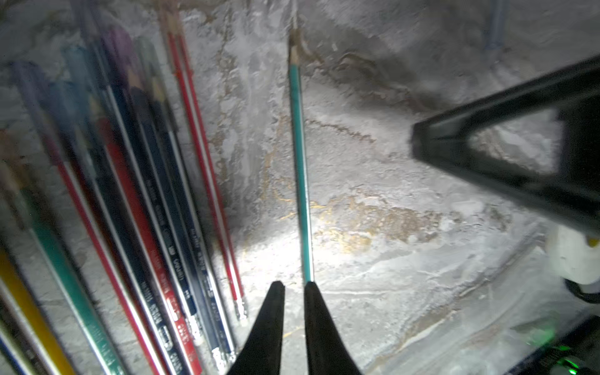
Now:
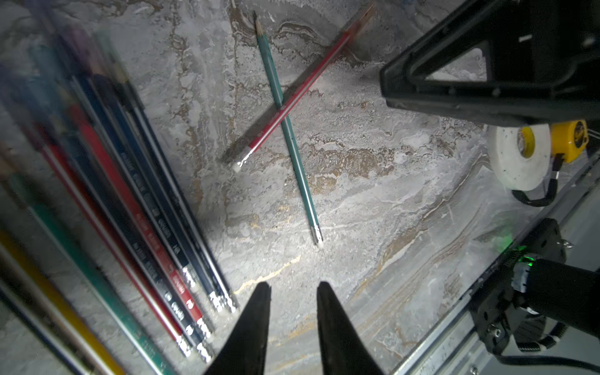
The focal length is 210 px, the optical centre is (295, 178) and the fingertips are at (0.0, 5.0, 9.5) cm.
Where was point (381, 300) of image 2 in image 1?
out of view
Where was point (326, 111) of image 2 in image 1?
[375, 160]
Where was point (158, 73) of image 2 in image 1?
[197, 93]
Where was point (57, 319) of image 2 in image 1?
[39, 353]
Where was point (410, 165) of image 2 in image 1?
[455, 234]
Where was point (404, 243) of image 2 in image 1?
[432, 321]
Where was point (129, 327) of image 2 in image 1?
[113, 371]
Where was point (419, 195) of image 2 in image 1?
[459, 270]
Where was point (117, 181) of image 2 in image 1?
[136, 210]
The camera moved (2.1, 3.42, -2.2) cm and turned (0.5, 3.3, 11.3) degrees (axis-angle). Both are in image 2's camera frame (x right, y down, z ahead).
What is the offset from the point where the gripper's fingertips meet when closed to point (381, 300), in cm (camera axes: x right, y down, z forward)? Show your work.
Same point in image 1: out of view, so can't triangulate
Depth by eye ≈ 20.8 cm
Right of the camera ≈ 8.5 cm
Down from the camera ≈ 11.4 cm
From the fingertips = (right, down, depth) − fingertips = (8.5, 11.4, 20.8) − (0.0, 5.0, 9.5) = (8.5, 6.4, 11.3) cm
Is that point where the fingertips would close? no
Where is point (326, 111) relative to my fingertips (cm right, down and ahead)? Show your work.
Same point in image 1: (375, 160)
Lens distortion: small, but non-square pixels can throw off triangulation
Depth by eye ≈ 18.9 cm
Right of the camera ≈ 2.8 cm
Down from the camera ≈ -5.6 cm
From the fingertips = (right, down, depth) − fingertips = (2.8, -5.6, 18.9) − (0.0, 5.0, 9.5) = (2.8, -10.6, 9.4) cm
Is that point where the fingertips would close? no
